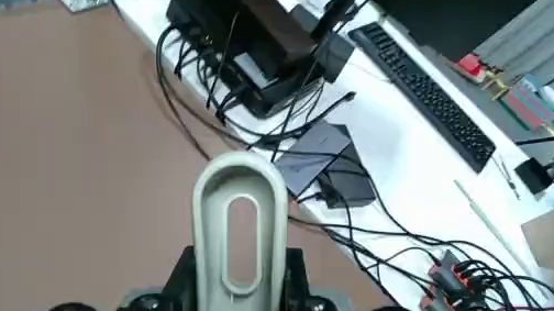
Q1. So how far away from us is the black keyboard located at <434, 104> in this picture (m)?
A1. 0.999

